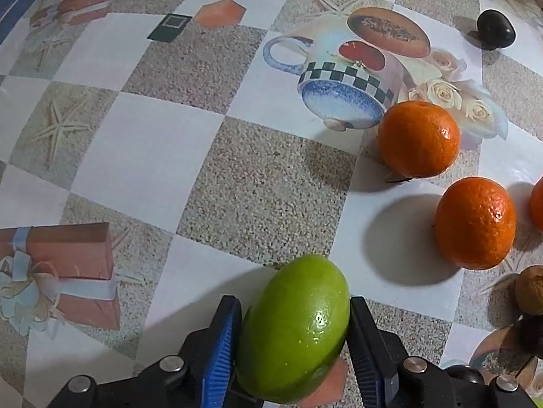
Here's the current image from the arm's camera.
Hey, how wide's the green fruit at (x=293, y=333), in inches? Answer: 1.3
What's the depth to the green fruit at (x=293, y=333), in inches? Answer: 3.7
